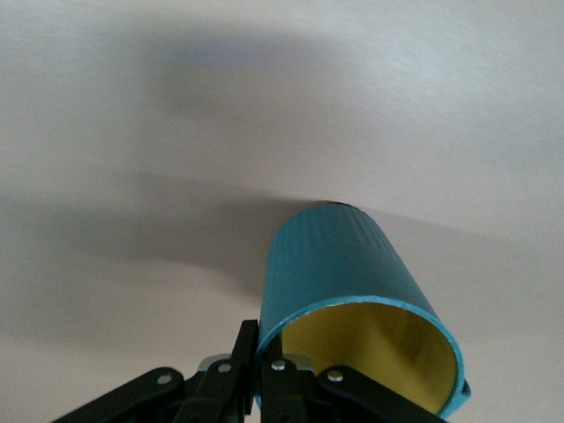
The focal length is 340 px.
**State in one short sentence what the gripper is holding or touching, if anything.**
The gripper is holding a blue cup with a yellow inside.

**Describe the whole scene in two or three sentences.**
A black gripper with visible screws holds a blue cup whose yellow inside faces the camera. Behind it is a plain, pale surface with soft, blurry shadows. Nothing else stands out in the view.

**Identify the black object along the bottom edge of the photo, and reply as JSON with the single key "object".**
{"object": "robot gripper"}

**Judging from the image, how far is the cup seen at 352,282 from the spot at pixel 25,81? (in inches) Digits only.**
7.7

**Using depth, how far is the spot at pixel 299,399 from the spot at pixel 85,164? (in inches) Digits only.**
6.9

